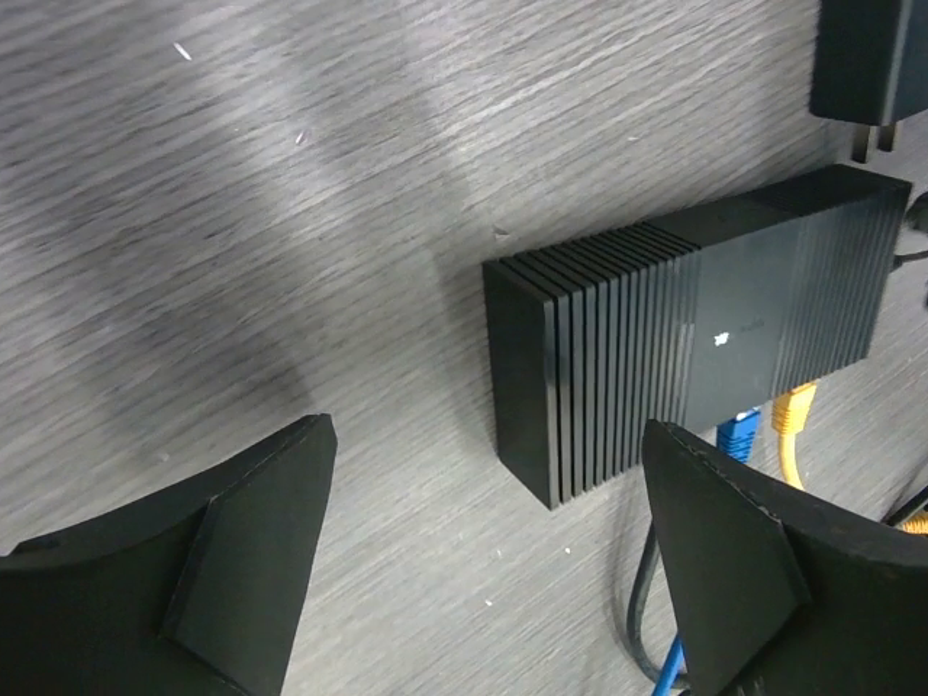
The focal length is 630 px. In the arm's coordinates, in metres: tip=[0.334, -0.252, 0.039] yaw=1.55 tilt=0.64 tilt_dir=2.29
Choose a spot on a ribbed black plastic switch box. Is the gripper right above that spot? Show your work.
Ribbed black plastic switch box: pixel (670, 318)
Where the gripper would land: (436, 378)
Offset right in the image ~ 0.056 m
Offset up in the image ~ 0.016 m
Image right, in the arm's axes = (cos(yaw), sin(yaw)) = (cos(1.55), sin(1.55)) = (0.021, 1.000)
Image up, in the arm's axes = (-sin(yaw), cos(yaw)) = (-1.000, 0.021)
Move = offset right * image right + offset up * image up = 0.056 * (0.021, 1.000) + 0.016 * (-1.000, 0.021) = (-0.015, 0.056) m
New position = tip + move = (0.334, -0.252) + (-0.015, 0.056) = (0.319, -0.196) m
Distance to move = sqrt((-0.015)**2 + 0.056**2) = 0.058 m
Lined up (within 0.02 m)? 0.058 >= 0.02, so no
